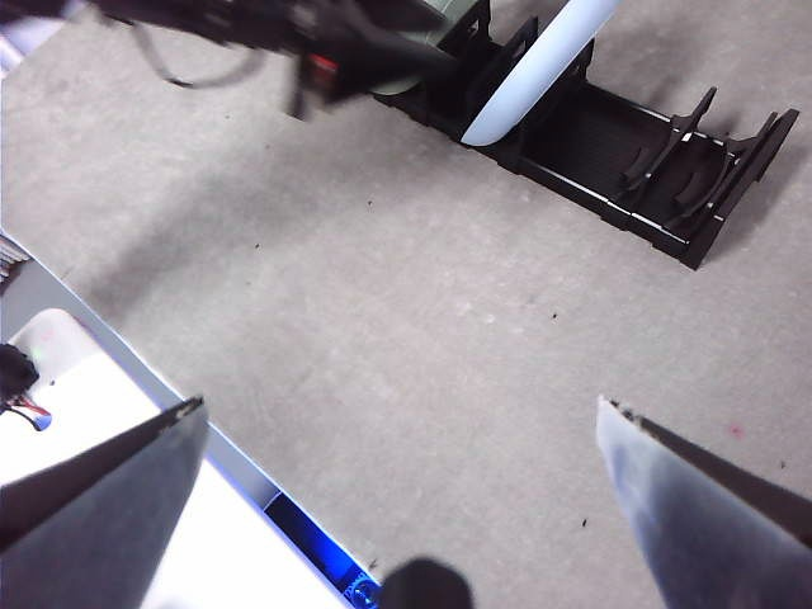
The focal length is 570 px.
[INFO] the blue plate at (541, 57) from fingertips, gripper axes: Right 0.083 metres / up 0.086 metres / forward 0.295 metres
